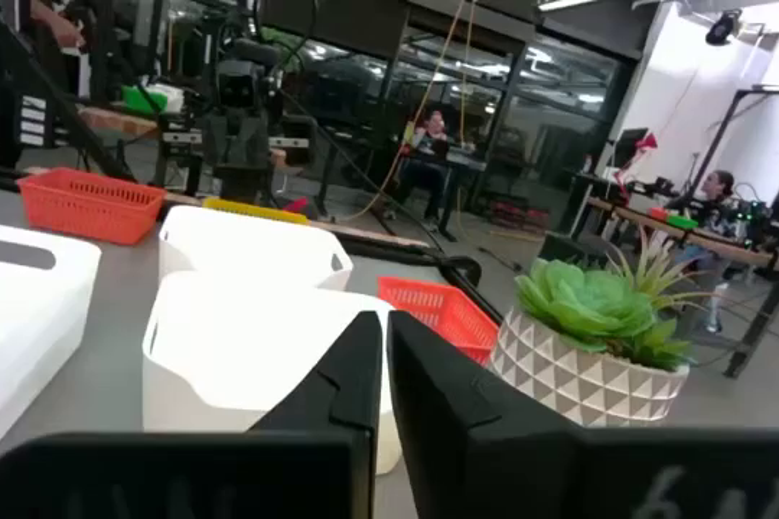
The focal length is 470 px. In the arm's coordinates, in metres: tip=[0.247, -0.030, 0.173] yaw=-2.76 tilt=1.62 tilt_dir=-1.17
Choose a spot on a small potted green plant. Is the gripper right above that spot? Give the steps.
Small potted green plant: pixel (597, 332)
Where the gripper would land: below the picture
Offset right in the picture ≈ 0.171 m
Offset up in the picture ≈ 0.181 m
Picture right, in the arm's axes = (cos(yaw), sin(yaw)) = (cos(-2.76), sin(-2.76)) = (-0.928, -0.372)
Picture up, in the arm's axes = (-sin(yaw), cos(yaw)) = (0.372, -0.928)
Move = offset right × picture right + offset up × picture up = 0.171 × (-0.928, -0.372) + 0.181 × (0.372, -0.928) = (-0.091, -0.232) m
Goal = tip + move = (0.247, -0.030) + (-0.091, -0.232) = (0.156, -0.262) m
Length of the move = √((-0.091)² + (-0.232)²) = 0.249 m
Lined up (within 0.02 m)? 0.249 ≥ 0.02, so no
